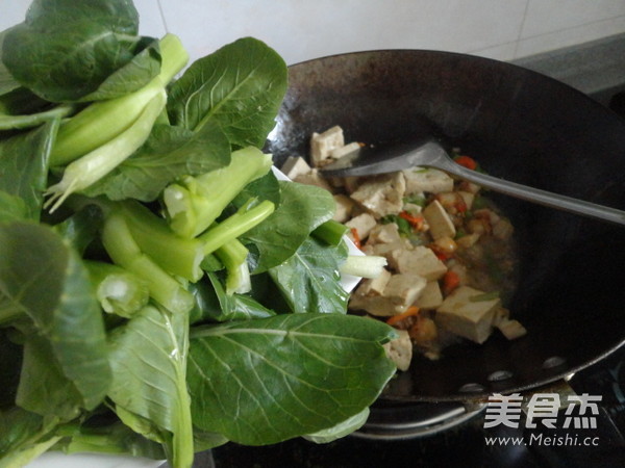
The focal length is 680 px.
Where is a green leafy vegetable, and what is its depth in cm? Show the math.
Pixel: (284, 373)
Edges: (191, 390), (384, 357)
Span in pixels = sqrt((384 - 191)**2 + (390 - 357)**2) = 196 px
Real span ~ 11.0 cm
Distance = focal length * real span / span in pixels = 680 * 11.0 / 196 = 38.2 cm
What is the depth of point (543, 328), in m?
0.534
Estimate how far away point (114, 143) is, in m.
0.353
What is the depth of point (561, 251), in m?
0.573
